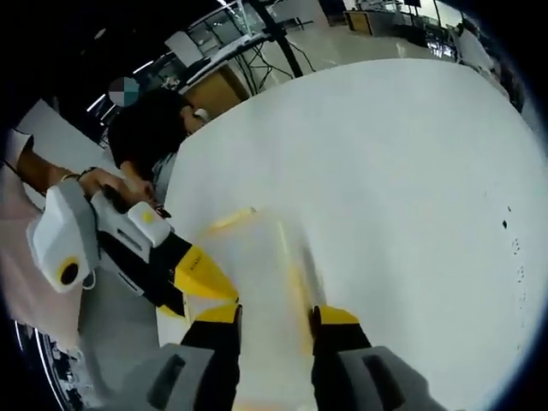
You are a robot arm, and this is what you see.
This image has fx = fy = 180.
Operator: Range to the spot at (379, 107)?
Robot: 23.0 cm
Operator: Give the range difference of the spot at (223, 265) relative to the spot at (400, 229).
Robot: 6.8 cm
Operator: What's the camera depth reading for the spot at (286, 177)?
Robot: 24.5 cm
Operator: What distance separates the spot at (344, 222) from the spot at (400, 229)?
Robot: 6.5 cm
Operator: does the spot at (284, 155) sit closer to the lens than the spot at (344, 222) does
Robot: nope
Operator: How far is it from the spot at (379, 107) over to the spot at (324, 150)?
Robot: 14.8 cm
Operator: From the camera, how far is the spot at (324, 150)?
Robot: 23.8 cm
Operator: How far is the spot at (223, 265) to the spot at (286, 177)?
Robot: 14.8 cm
